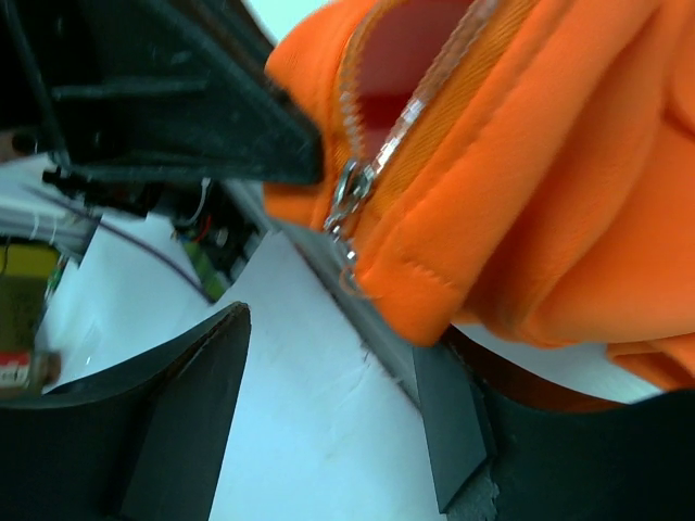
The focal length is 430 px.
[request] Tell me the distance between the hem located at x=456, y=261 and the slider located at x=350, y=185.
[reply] 3.0cm
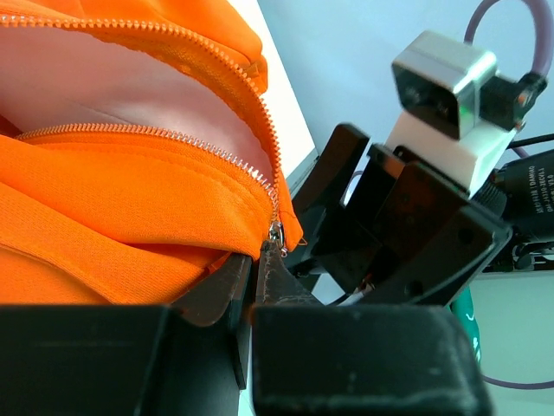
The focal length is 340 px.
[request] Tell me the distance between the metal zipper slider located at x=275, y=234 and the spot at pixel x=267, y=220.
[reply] 1.1cm
